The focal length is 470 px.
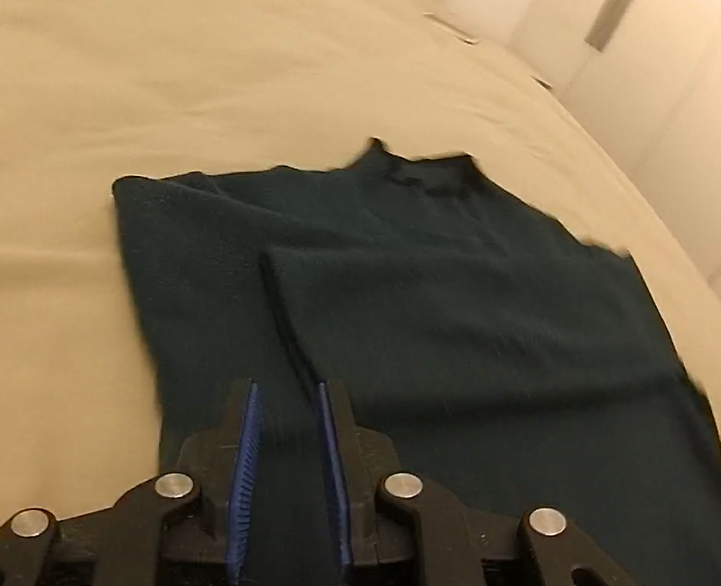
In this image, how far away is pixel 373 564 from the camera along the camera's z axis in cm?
6.9

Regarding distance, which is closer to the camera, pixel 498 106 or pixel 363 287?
pixel 363 287

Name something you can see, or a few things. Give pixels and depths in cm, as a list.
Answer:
- dark teal garment (424, 308): 28.0 cm

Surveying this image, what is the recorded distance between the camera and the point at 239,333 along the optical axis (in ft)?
0.744

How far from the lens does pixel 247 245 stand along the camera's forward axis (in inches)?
10.29

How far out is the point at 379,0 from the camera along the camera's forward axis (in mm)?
1083

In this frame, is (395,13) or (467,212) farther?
(395,13)

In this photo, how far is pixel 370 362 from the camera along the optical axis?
0.777ft

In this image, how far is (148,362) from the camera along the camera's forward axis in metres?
0.206

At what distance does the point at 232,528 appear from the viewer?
0.073 meters

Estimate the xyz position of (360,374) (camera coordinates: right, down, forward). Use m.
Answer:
(0.000, 0.039, 0.229)

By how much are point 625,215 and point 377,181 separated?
471mm

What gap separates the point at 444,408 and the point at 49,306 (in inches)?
8.05

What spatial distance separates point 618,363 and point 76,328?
370 millimetres

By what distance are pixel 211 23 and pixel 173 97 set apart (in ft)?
0.859

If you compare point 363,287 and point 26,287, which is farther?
point 363,287

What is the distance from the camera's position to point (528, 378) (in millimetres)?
276

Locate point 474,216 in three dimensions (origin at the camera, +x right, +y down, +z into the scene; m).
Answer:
(0.096, -0.063, 0.389)
